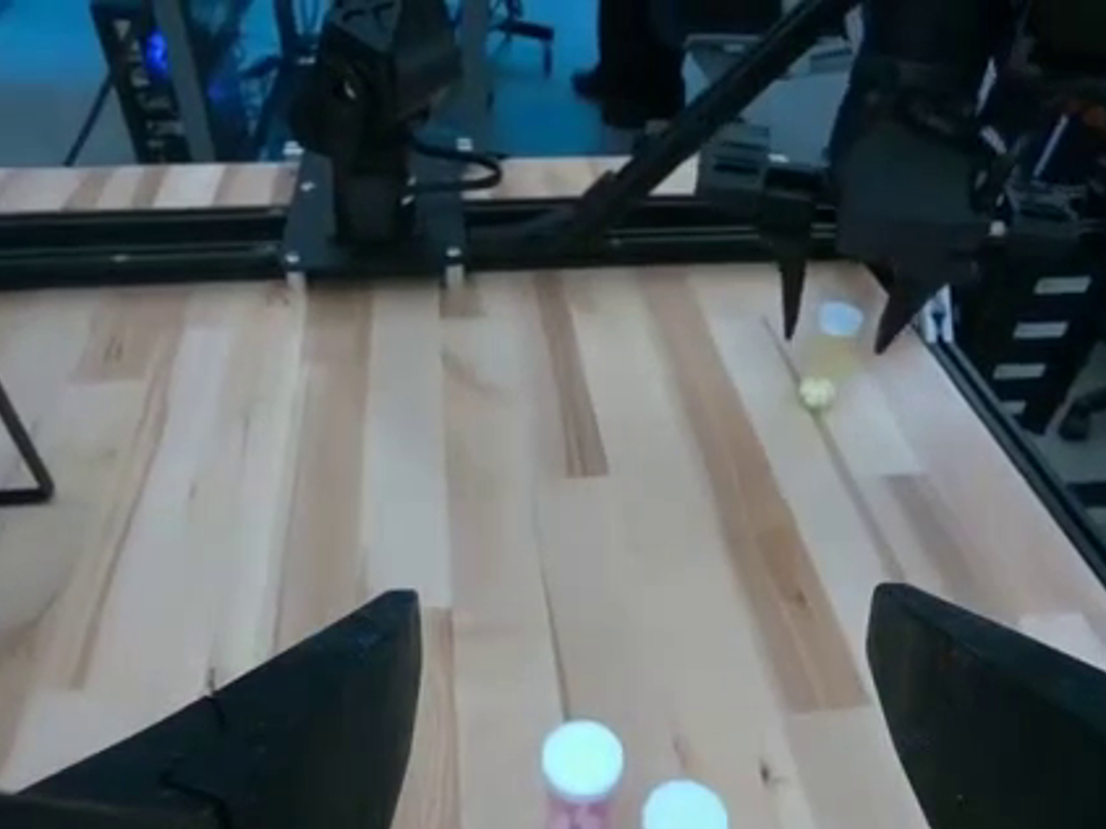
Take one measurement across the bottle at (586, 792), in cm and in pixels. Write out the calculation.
Physical size ≈ 2.1 cm
Edges: (547, 792), (613, 792)
Size in the image = 613 − 547 = 66 px
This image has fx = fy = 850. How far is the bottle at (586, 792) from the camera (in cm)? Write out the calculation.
Distance = focal length × physical size ÷ size in the image = 850 × 2.1 ÷ 66 = 27.0 cm
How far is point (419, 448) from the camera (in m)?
0.469
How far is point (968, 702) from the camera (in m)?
0.084
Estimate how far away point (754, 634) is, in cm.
38.6
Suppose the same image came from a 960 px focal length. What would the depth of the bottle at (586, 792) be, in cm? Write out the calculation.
Distance = focal length × physical size ÷ size in the image = 960 × 2.1 ÷ 66 = 30.5 cm
